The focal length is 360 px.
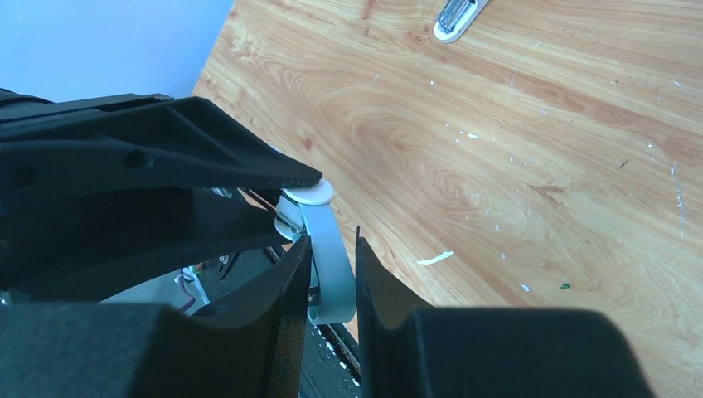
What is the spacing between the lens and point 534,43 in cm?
27.8

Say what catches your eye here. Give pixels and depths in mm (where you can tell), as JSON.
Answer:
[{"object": "staples", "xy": [453, 15]}, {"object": "pale curved strip", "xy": [332, 286], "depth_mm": 143}]

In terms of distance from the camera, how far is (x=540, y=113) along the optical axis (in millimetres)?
266

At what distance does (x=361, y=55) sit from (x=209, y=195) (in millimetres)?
271

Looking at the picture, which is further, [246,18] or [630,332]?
[246,18]

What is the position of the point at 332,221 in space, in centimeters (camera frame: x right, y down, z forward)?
(-0.7, 1.1, 16.4)

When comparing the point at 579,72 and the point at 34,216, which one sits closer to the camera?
the point at 34,216

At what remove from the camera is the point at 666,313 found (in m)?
0.204

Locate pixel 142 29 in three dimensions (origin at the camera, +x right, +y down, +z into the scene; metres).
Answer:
(-0.354, -0.288, 0.607)

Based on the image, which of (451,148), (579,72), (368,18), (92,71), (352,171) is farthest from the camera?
(92,71)

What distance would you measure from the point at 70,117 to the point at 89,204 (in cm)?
3.6

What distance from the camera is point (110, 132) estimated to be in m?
0.143

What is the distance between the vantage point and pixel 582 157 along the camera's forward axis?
0.800 ft

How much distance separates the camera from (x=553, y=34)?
27.0cm

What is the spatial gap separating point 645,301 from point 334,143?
0.295 m

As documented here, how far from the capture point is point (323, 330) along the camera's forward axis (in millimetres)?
362

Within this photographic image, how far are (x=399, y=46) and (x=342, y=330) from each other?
291mm

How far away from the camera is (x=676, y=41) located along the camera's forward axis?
223 millimetres
